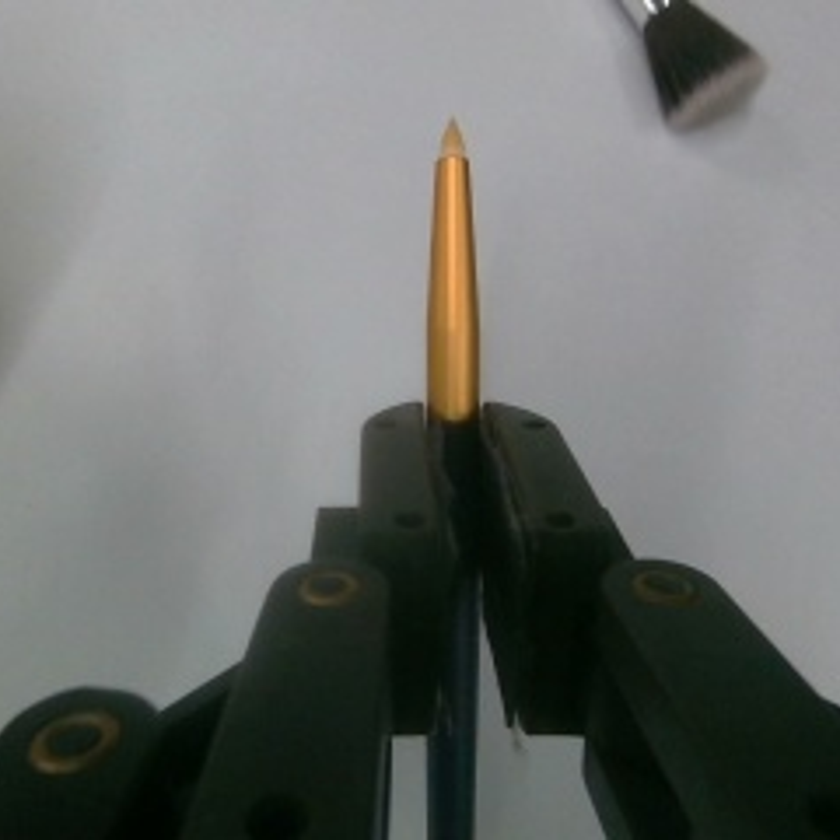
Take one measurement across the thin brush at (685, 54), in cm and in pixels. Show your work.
Real span: about 2.2 cm
Edge pixels: (651, 67), (737, 36)
Apparent span = sqrt((737 - 651)^2 + (67 - 36)^2) = 91 px
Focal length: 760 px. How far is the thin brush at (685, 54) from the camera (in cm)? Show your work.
Distance = focal length * real span / apparent span = 760 * 2.2 / 91 = 18.4 cm
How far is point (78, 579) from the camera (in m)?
0.152
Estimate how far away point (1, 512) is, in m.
0.154
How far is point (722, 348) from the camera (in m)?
0.186
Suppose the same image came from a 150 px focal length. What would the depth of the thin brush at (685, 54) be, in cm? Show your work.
Distance = focal length * real span / apparent span = 150 * 2.2 / 91 = 3.6 cm
